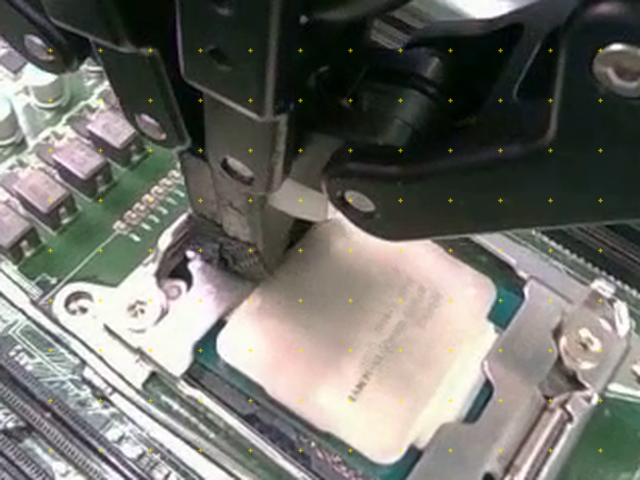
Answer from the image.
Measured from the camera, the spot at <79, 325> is 15.3 cm away.
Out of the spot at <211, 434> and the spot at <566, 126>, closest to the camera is the spot at <566, 126>.
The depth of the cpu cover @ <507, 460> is 14.1 cm.
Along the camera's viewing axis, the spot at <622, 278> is 16.6 cm out.
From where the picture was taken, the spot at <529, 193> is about 9.1 cm away.
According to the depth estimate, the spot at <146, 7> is 9.8 cm from the camera.
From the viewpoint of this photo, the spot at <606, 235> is 16.8 cm away.
